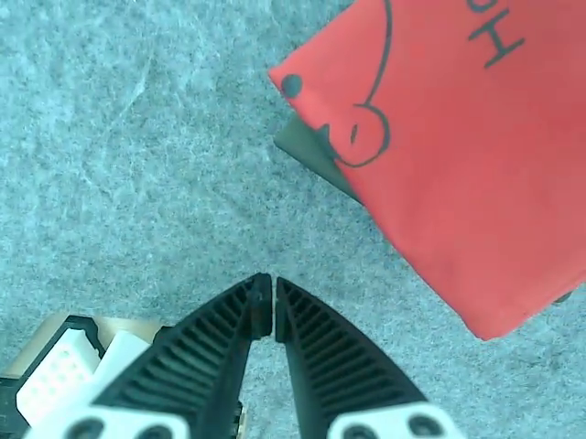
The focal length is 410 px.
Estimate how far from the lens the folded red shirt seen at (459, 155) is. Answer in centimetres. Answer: approximately 16.6 centimetres
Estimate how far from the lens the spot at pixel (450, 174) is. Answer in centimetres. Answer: approximately 16.8 centimetres
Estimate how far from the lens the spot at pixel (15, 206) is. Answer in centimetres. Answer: approximately 22.2 centimetres
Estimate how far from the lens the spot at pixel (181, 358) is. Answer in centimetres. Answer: approximately 9.3 centimetres
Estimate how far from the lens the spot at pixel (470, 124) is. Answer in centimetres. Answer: approximately 16.5 centimetres
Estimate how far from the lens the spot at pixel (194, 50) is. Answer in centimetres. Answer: approximately 20.5 centimetres
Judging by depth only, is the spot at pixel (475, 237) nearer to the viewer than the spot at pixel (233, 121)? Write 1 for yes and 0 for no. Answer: 1
